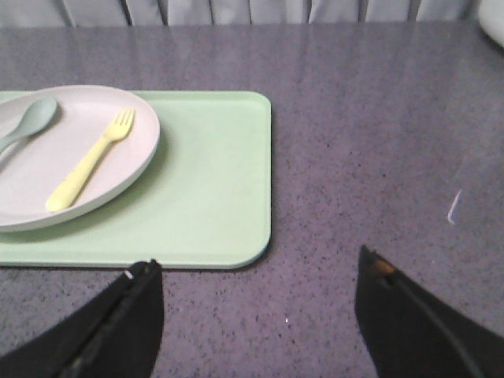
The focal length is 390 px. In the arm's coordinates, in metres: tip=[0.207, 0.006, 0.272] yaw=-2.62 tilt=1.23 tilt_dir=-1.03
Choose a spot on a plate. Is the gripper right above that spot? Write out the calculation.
Plate: at (39, 161)
Going straight down, the gripper lands: below the picture
Error right in the picture ≈ -0.235 m
Error up in the picture ≈ 0.260 m
Picture right, in the arm's axes = (cos(yaw), sin(yaw)) = (cos(-2.62), sin(-2.62)) = (-0.867, -0.498)
Picture up, in the arm's axes = (-sin(yaw), cos(yaw)) = (0.498, -0.867)
Move = error right · picture right + error up · picture up = -0.235 · (-0.867, -0.498) + 0.260 · (0.498, -0.867) = (0.333, -0.108) m
Goal = tip + move = (0.207, 0.006) + (0.333, -0.108) = (0.540, -0.102) m
Distance to move = √(0.333² + (-0.108)²) = 0.350 m
Lined up (within 0.02 m)? 0.350 ≥ 0.02, so no
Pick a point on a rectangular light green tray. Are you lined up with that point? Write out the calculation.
Rectangular light green tray: at (197, 210)
Going straight down, the gripper lands: below the picture
Error right in the picture ≈ -0.063 m
Error up in the picture ≈ 0.186 m
Picture right, in the arm's axes = (cos(yaw), sin(yaw)) = (cos(-2.62), sin(-2.62)) = (-0.867, -0.498)
Picture up, in the arm's axes = (-sin(yaw), cos(yaw)) = (0.498, -0.867)
Move = error right · picture right + error up · picture up = -0.063 · (-0.867, -0.498) + 0.186 · (0.498, -0.867) = (0.147, -0.130) m
Goal = tip + move = (0.207, 0.006) + (0.147, -0.130) = (0.354, -0.124) m
Distance to move = √(0.147² + (-0.130)²) = 0.196 m
Lined up (within 0.02 m)? 0.196 ≥ 0.02, so no
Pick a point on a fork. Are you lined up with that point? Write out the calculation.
Fork: at (64, 196)
Going straight down, the gripper lands: below the picture
Error right in the picture ≈ -0.187 m
Error up in the picture ≈ 0.201 m
Picture right, in the arm's axes = (cos(yaw), sin(yaw)) = (cos(-2.62), sin(-2.62)) = (-0.867, -0.498)
Picture up, in the arm's axes = (-sin(yaw), cos(yaw)) = (0.498, -0.867)
Move = error right · picture right + error up · picture up = -0.187 · (-0.867, -0.498) + 0.201 · (0.498, -0.867) = (0.262, -0.081) m
Goal = tip + move = (0.207, 0.006) + (0.262, -0.081) = (0.469, -0.075) m
Distance to move = √(0.262² + (-0.081)²) = 0.274 m
Lined up (within 0.02 m)? 0.274 ≥ 0.02, so no
